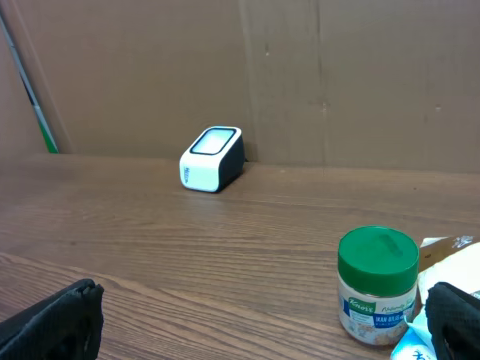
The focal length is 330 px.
(1) Does the jar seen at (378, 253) lie closer than 40 cm to the tips of the claw?
Solution: yes
